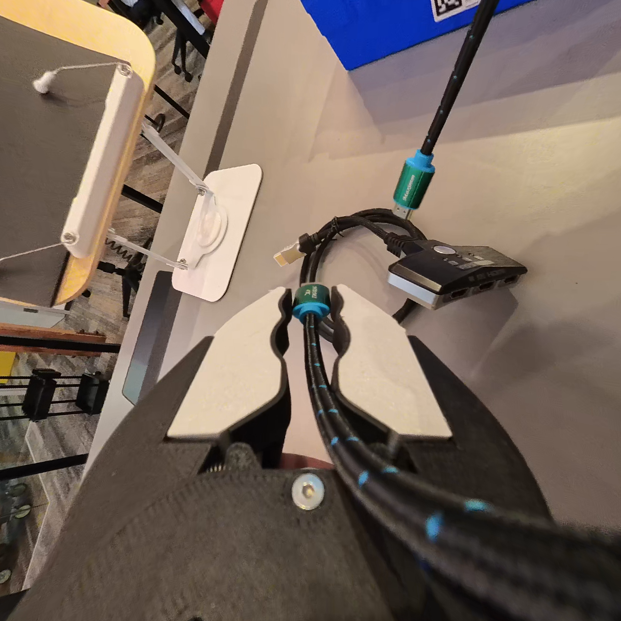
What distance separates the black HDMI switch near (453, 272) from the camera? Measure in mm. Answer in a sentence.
The black HDMI switch near (453, 272) has a depth from the camera of 156 millimetres.
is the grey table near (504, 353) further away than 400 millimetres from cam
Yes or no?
No.
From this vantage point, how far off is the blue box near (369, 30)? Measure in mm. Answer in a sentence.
The distance from the camera to the blue box near (369, 30) is 282 millimetres.
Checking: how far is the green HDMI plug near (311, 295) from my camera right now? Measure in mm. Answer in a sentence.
The z-distance from the camera to the green HDMI plug near (311, 295) is 133 millimetres.
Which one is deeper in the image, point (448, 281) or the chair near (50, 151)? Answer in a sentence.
Of the two, the chair near (50, 151) and point (448, 281), the farther is the chair near (50, 151).
